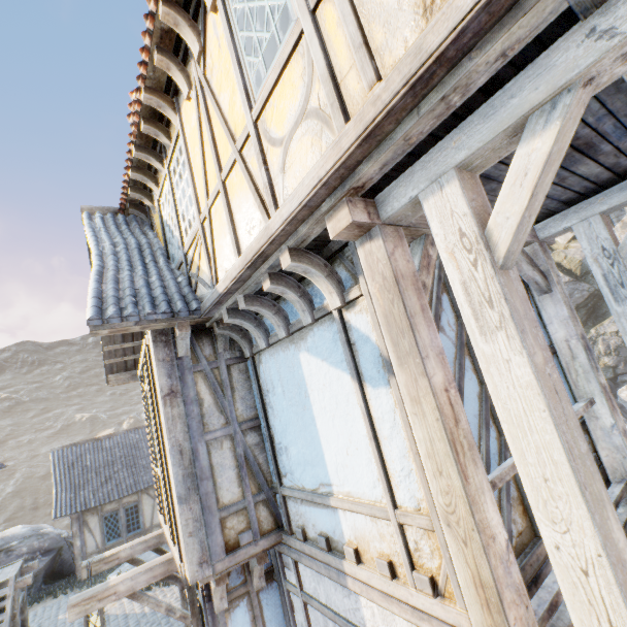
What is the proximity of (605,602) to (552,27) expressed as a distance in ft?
8.18

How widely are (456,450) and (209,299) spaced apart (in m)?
2.99

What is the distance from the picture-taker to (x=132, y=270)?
4741 mm

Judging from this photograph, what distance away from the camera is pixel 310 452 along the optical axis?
3591mm

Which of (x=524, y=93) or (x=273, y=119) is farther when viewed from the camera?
(x=273, y=119)

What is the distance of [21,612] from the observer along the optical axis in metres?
9.39

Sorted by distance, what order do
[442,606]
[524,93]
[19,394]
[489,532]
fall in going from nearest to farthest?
1. [524,93]
2. [489,532]
3. [442,606]
4. [19,394]

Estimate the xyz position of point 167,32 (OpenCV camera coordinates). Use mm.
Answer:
(-1624, -3125, 3693)

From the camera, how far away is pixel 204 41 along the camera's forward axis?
11.3ft

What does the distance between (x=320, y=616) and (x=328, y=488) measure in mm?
1668

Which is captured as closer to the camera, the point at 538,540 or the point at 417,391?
the point at 417,391

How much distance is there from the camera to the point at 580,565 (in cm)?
150

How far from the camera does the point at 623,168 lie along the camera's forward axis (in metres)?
3.03

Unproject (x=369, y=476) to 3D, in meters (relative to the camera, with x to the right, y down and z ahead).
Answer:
(0.49, 1.43, 2.87)

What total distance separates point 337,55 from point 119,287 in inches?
145

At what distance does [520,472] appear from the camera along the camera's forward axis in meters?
1.68

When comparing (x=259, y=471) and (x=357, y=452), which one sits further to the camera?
(x=259, y=471)

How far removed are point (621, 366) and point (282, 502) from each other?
35477 mm

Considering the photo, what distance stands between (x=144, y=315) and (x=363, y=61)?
335 centimetres

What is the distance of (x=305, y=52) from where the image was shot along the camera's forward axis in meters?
2.16

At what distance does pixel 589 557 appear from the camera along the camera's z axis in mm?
1474

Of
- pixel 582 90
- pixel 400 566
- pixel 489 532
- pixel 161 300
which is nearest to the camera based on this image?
pixel 582 90

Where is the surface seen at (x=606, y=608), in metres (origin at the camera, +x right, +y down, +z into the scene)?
(1.29, 1.30, 1.44)
